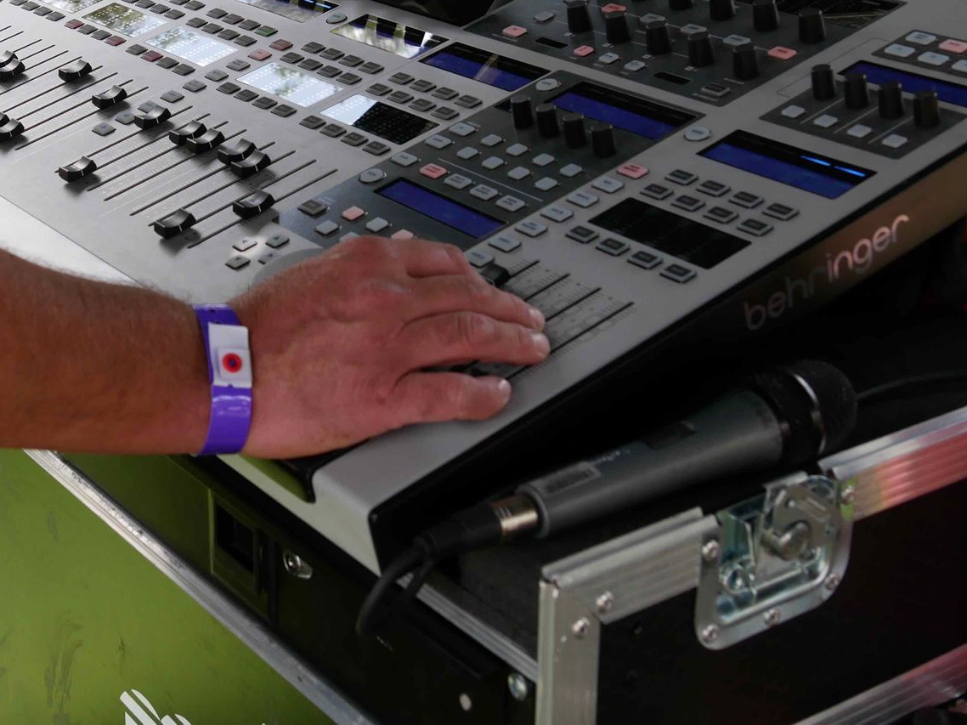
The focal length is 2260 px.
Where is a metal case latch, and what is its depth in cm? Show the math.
Location: (771, 559)
Edge pixels: (699, 641), (839, 489)
Size in the image = √((839 − 699)² + (641 − 489)²) = 207 px
True size ≈ 13.0 cm
Distance from the camera = focal length × true size ÷ size in the image = 2260 × 13.0 ÷ 207 = 141.9 cm
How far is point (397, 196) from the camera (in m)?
1.617
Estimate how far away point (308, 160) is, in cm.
169.0
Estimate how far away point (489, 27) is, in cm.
187.8
